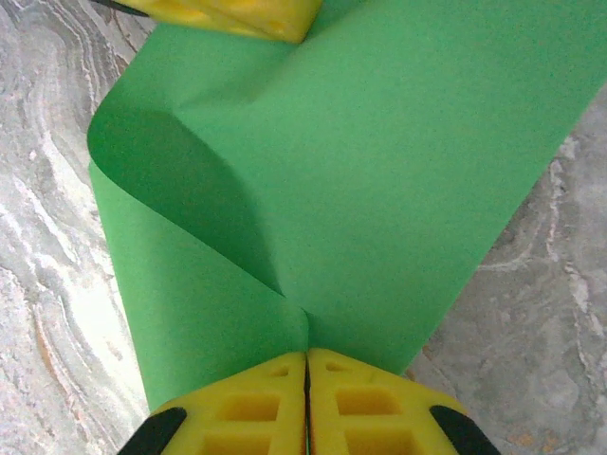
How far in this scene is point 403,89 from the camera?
0.086m

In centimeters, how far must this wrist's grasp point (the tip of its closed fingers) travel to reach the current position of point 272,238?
3.4

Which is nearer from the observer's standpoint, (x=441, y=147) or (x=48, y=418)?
(x=441, y=147)

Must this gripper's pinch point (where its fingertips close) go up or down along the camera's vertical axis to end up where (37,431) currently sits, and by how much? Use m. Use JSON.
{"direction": "down", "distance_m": 0.026}

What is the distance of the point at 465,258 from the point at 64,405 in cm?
12.1

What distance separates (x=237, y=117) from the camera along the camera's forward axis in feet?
0.308

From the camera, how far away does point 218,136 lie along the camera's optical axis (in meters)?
0.096

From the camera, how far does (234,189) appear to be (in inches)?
3.76

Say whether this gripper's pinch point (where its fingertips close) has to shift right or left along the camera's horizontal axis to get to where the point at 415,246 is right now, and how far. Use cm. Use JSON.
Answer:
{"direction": "right", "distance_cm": 2.5}

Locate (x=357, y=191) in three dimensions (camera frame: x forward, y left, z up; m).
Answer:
(0.089, -0.013, 0.009)

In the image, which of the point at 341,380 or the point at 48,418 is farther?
the point at 48,418

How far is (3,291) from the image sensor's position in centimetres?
11.3

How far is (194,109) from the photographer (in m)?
0.096

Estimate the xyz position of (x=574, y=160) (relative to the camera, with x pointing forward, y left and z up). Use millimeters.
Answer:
(83, -61, 15)

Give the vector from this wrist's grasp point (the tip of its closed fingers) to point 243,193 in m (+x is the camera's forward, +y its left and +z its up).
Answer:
(0.002, 0.017, 0.044)

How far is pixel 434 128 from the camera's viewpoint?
0.280 feet

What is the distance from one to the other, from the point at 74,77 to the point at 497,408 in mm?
144

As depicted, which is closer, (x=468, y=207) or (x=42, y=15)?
(x=468, y=207)

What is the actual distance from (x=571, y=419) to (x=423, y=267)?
0.048 metres

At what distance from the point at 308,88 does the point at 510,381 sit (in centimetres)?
8.5

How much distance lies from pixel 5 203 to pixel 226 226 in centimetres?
7.3

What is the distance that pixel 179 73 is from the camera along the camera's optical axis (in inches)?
3.85

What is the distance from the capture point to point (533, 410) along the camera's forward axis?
0.086 meters

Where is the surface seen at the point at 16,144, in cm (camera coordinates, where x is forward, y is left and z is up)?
(11.1, 8.7, 2.5)
